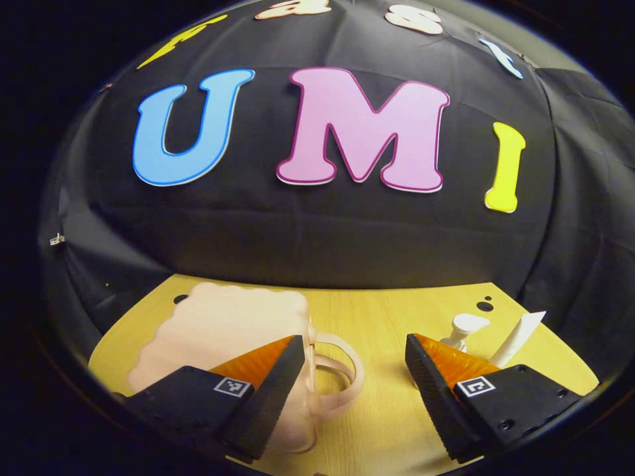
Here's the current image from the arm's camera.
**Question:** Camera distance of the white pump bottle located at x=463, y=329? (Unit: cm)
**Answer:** 17.5 cm

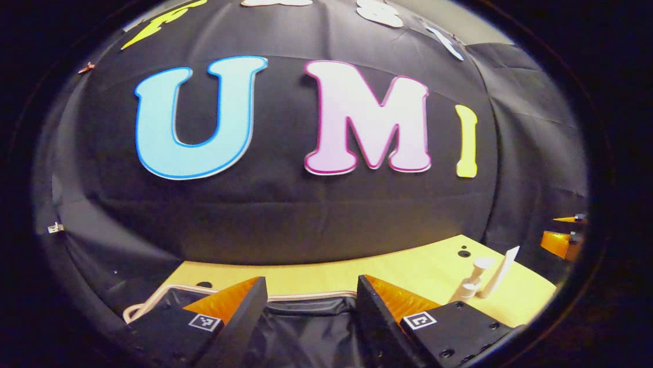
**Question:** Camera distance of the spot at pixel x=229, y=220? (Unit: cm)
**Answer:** 37.9 cm

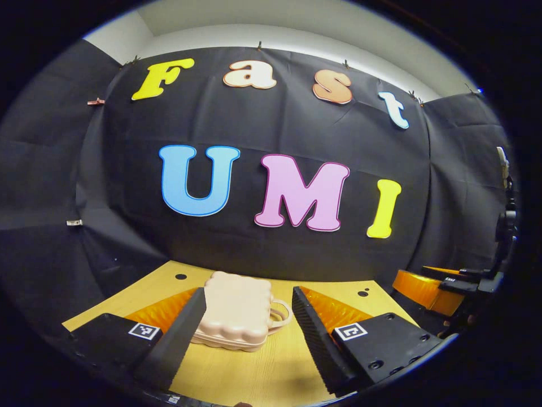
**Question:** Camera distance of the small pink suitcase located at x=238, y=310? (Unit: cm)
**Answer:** 37.2 cm

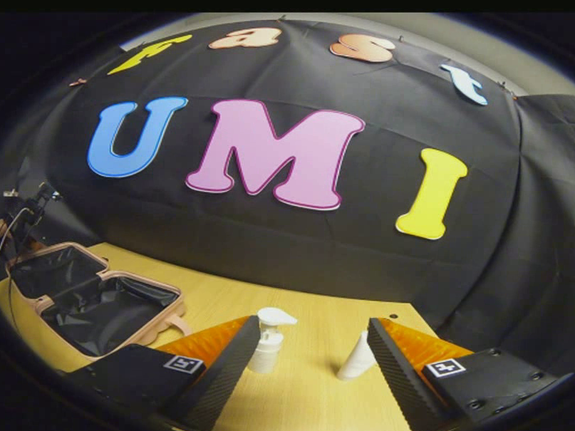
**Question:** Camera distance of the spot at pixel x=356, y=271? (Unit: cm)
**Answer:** 57.0 cm

